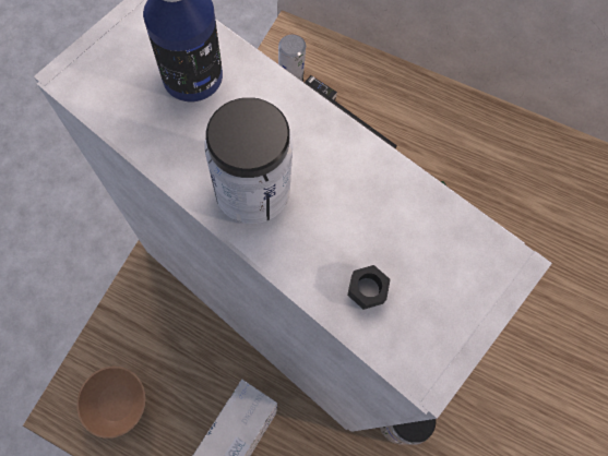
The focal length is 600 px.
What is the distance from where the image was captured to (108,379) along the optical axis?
103.7 centimetres

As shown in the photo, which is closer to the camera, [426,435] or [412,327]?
[412,327]

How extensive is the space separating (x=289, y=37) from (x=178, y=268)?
0.505m

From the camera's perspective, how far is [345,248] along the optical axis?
1.796 ft

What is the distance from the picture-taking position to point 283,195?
0.520 metres

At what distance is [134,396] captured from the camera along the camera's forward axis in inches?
40.73

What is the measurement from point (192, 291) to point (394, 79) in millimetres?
621

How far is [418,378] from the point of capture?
0.512 metres

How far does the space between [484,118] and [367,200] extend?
79.2cm

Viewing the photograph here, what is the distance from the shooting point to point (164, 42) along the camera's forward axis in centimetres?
50.4

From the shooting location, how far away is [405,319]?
52.8 centimetres

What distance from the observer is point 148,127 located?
58.0cm

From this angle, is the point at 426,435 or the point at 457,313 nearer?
the point at 457,313

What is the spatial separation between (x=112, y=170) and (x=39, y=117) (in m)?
1.820

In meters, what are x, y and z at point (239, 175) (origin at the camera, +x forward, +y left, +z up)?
(0.452, 0.049, 0.040)

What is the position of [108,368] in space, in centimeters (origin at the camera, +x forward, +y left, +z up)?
(102.1, 33.9, -24.3)

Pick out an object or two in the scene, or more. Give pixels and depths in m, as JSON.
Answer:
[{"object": "bottle", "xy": [183, 34], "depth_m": 0.497}, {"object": "jar", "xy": [249, 159], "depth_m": 0.447}, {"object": "bowl", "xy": [110, 402], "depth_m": 1.032}]
